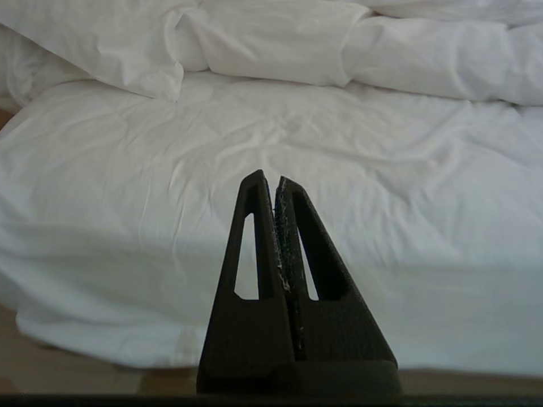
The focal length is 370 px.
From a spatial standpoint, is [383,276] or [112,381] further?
[112,381]

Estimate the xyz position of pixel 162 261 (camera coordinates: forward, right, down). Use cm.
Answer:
(50.9, -15.6, 8.2)

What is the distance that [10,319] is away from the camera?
95.8 centimetres

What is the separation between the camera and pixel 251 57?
732 millimetres

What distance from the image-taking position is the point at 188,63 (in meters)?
0.759

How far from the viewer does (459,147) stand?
60.7cm

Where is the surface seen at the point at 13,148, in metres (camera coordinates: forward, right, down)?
(0.577, -0.429, -0.092)

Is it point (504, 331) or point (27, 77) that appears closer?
point (504, 331)

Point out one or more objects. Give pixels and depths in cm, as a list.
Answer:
- bed (280, 147): 59.1 cm
- duvet (280, 44): 72.3 cm

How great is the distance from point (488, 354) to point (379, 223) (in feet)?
0.963

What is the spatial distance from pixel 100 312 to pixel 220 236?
270 millimetres

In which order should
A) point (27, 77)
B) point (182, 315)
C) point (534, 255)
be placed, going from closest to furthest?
point (534, 255)
point (182, 315)
point (27, 77)

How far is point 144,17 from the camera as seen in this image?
712 mm

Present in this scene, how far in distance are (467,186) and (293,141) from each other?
264 mm

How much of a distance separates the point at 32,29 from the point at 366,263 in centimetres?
76.3

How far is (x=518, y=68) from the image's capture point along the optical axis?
70.1cm

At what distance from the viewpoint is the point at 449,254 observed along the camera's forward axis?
491 mm

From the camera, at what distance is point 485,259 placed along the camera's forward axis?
0.492 metres
